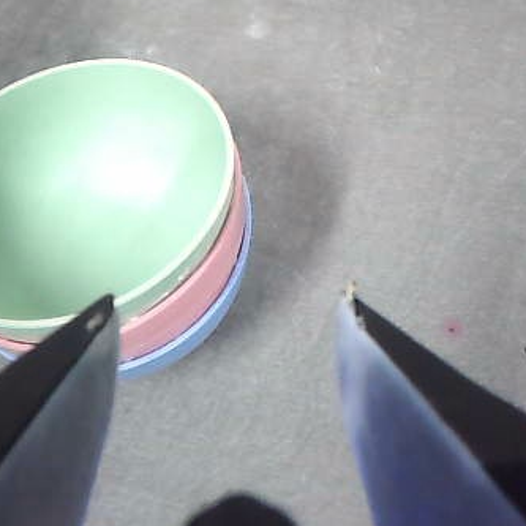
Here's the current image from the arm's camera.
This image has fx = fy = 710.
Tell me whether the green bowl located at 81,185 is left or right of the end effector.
left

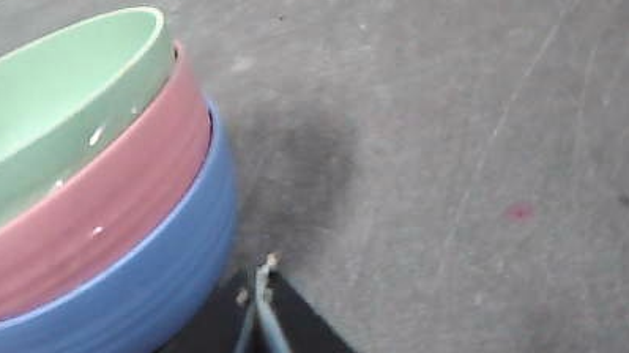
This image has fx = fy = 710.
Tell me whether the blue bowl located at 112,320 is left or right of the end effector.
left

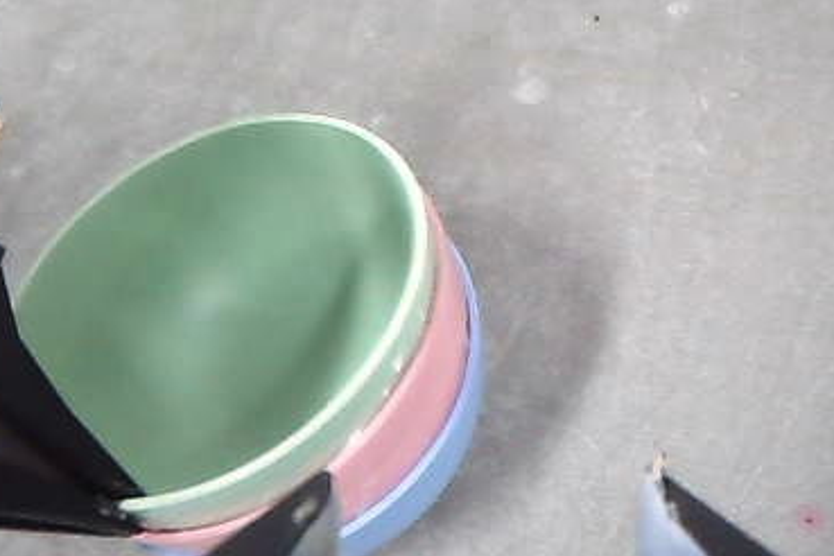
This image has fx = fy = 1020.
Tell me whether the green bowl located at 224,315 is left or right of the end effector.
left

